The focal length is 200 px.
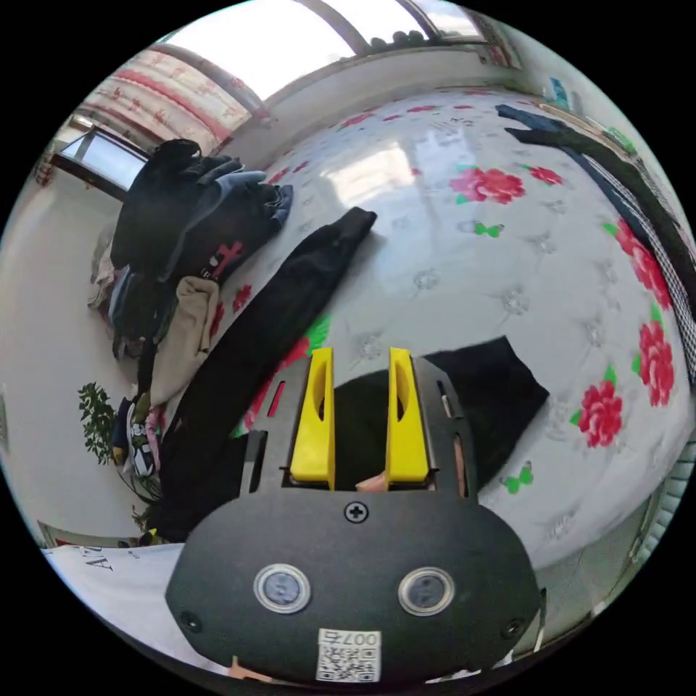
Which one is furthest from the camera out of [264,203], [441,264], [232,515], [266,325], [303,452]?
[264,203]

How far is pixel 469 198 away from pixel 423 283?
0.20 metres

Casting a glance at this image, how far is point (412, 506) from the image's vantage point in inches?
1.70

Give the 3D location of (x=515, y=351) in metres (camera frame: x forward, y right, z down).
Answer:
(0.177, 0.180, -0.003)

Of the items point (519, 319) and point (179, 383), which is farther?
point (179, 383)

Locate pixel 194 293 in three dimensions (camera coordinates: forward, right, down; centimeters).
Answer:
(50.1, -47.6, -18.5)

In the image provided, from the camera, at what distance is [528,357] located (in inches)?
6.65

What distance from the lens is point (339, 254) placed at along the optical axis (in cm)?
30.6

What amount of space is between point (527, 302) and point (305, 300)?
12.24 inches

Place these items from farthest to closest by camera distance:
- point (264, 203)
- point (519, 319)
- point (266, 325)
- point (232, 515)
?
point (264, 203), point (266, 325), point (519, 319), point (232, 515)

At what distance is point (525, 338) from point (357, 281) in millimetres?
243

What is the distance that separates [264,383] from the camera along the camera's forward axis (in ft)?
1.12

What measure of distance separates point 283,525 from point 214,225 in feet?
1.99

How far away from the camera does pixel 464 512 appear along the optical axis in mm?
40

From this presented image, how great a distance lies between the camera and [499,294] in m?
0.20

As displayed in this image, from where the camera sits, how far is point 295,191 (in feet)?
1.77

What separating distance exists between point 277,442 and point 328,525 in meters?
0.04

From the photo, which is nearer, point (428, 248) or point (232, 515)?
point (232, 515)

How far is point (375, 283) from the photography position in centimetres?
28.5

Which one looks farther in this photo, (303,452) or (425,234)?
(425,234)

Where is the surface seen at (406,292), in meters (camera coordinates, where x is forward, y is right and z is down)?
(0.258, 0.076, -0.082)

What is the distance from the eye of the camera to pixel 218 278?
1.760 feet

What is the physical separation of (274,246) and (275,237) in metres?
0.04
